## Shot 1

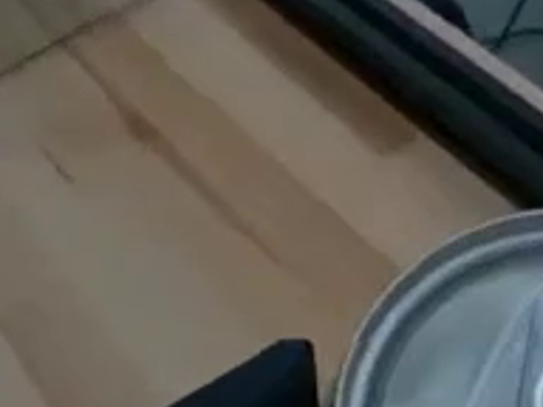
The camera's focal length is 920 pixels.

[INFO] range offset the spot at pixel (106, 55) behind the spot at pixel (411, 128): 1.9 inches
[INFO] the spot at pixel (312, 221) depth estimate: 10.7 inches
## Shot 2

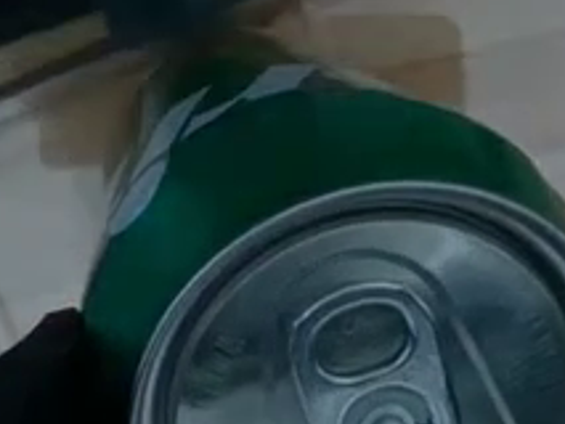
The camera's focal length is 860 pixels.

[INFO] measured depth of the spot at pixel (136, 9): 6.8 inches
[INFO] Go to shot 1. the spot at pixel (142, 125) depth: 12.2 inches
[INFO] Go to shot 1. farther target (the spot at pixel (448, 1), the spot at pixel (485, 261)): the spot at pixel (448, 1)
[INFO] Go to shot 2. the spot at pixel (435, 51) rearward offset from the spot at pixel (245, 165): 4.5 inches
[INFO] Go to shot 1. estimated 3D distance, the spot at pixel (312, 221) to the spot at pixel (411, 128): 1.8 inches
